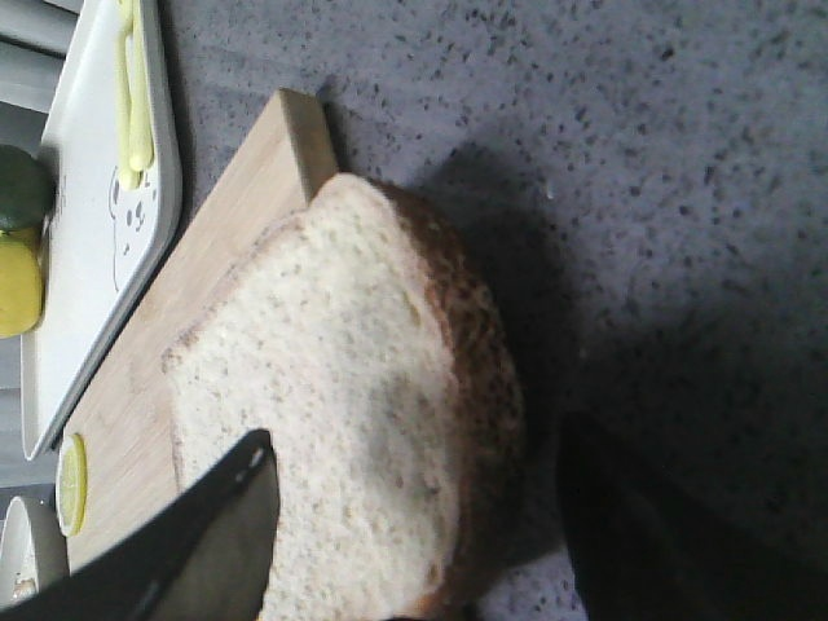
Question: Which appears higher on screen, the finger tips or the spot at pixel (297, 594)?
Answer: The finger tips.

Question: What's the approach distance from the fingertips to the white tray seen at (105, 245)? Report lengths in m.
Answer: 0.309 m.

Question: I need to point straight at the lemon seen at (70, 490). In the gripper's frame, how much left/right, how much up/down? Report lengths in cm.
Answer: 20.0 cm left / 16.4 cm down.

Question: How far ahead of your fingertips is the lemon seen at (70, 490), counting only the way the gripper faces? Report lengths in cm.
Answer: 20.8 cm.

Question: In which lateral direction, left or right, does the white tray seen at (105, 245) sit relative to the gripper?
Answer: Left.

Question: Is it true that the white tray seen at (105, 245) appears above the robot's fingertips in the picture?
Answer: Yes.

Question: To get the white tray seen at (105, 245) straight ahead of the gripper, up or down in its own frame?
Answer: Down.

